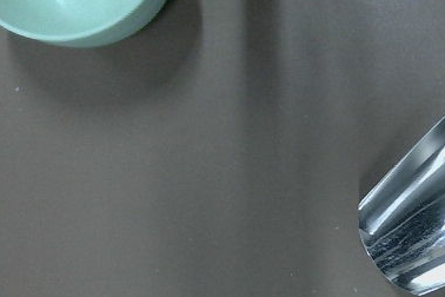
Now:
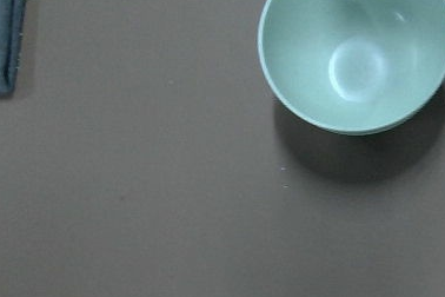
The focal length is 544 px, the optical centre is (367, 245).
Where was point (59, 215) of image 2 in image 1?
out of view
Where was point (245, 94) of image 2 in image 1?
out of view
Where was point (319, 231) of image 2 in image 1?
[58, 157]
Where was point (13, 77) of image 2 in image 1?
out of view
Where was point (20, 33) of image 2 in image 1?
out of view
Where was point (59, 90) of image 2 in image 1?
out of view
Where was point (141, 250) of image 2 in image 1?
out of view
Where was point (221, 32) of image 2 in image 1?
out of view
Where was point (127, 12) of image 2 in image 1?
out of view
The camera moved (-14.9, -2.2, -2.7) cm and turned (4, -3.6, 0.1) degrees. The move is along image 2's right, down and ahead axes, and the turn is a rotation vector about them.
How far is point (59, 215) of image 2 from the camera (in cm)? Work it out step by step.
Match in image 1: out of view, so can't triangulate
Depth ≈ 43.7 cm
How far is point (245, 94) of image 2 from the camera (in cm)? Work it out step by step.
Match in image 1: out of view, so can't triangulate
Depth ≈ 43.0 cm
